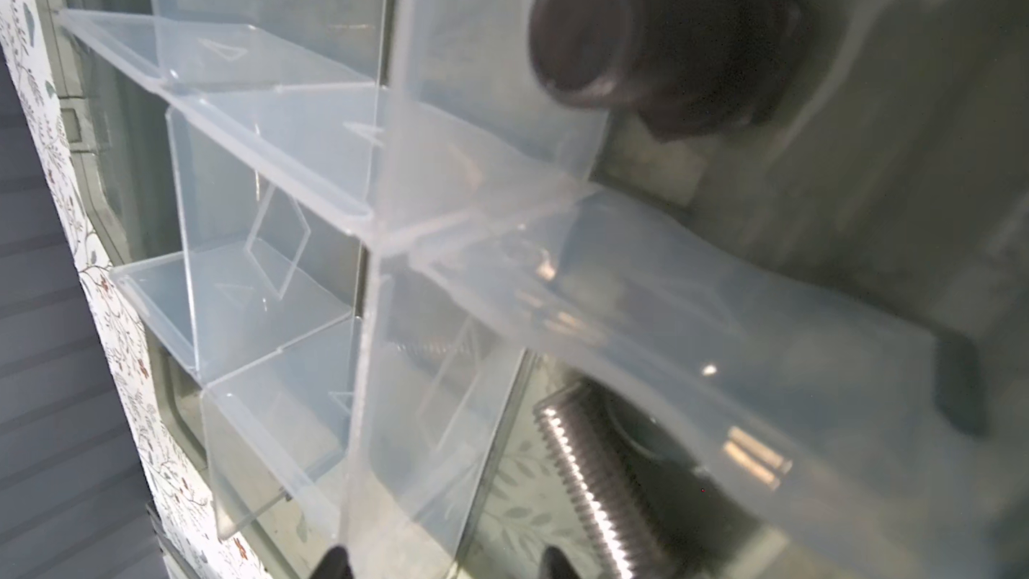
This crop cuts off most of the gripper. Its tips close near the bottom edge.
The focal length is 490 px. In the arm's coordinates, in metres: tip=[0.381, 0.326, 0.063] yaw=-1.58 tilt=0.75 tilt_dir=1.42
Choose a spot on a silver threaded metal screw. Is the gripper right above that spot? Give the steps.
Silver threaded metal screw: pixel (635, 551)
Where the gripper would land: (564, 448)
Error right in the picture ~ 0.025 m
Error up in the picture ~ -0.003 m
Picture right, in the arm's axes = (cos(yaw), sin(yaw)) = (cos(-1.58), sin(-1.58)) = (-0.009, -1.000)
Picture up, in the arm's axes = (-sin(yaw), cos(yaw)) = (1.000, -0.009)
Move = error right * picture right + error up * picture up = 0.025 * (-0.009, -1.000) + (-0.003) * (1.000, -0.009) = (-0.003, -0.025) m
Target = tip + move = (0.381, 0.326) + (-0.003, -0.025) = (0.378, 0.301) m
Distance to move = sqrt((-0.003)**2 + (-0.025)**2) = 0.025 m
Lined up (within 0.02 m)? 0.025 >= 0.02, so no
